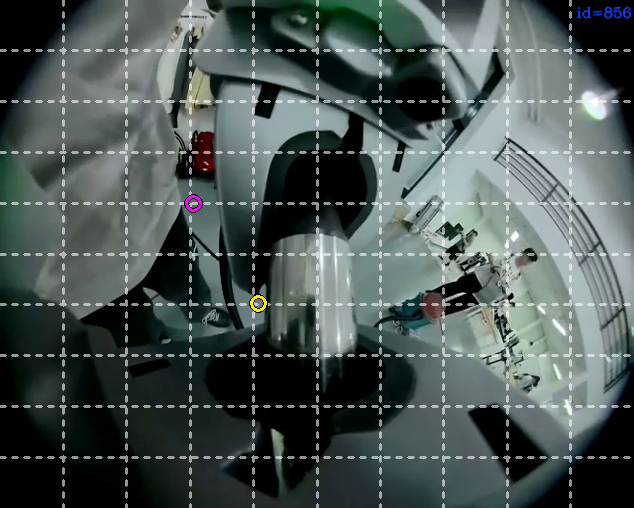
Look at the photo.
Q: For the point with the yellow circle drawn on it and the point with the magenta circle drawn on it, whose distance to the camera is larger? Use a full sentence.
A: Of the point with the yellow circle drawn on it and the point with the magenta circle drawn on it, the one with the larger depth is the point with the magenta circle drawn on it.
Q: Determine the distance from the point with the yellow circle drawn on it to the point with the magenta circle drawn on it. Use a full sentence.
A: The point with the yellow circle drawn on it and the point with the magenta circle drawn on it sit about 1.08 m from each other.
